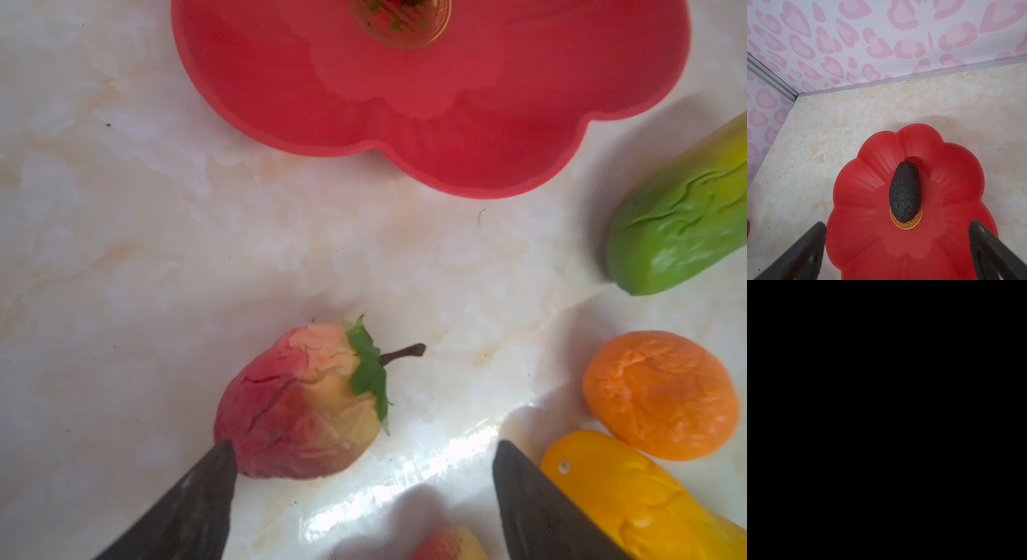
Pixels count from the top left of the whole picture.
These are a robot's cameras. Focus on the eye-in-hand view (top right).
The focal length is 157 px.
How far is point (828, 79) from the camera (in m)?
0.537
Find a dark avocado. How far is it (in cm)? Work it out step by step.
Location: (904, 191)
Endpoints: (888, 193), (920, 190)
Apparent span = √((920 − 888)² + (193 − 190)²) = 32 px
True span ≈ 5.0 cm
Distance from the camera = focal length × true span / apparent span = 157 × 5.0 / 32 = 24.5 cm
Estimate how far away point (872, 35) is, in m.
0.364
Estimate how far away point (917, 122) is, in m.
0.337
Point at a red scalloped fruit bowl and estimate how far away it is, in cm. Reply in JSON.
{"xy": [862, 193], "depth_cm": 29.6}
